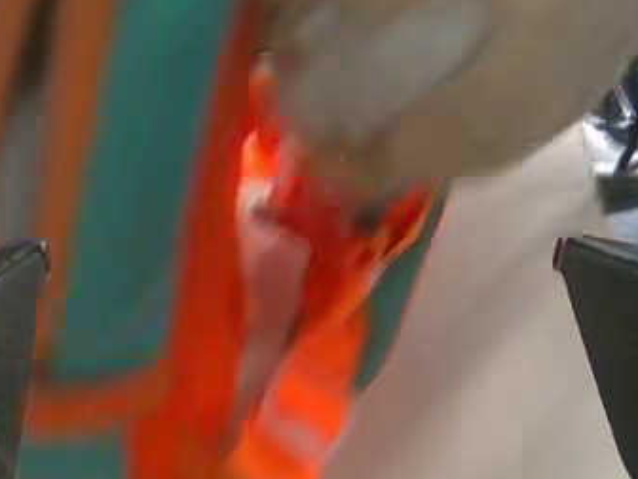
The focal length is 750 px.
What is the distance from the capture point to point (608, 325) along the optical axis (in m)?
0.10

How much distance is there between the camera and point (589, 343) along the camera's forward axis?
0.10 metres

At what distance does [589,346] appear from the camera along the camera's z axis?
0.337 feet

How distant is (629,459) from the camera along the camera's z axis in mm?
92
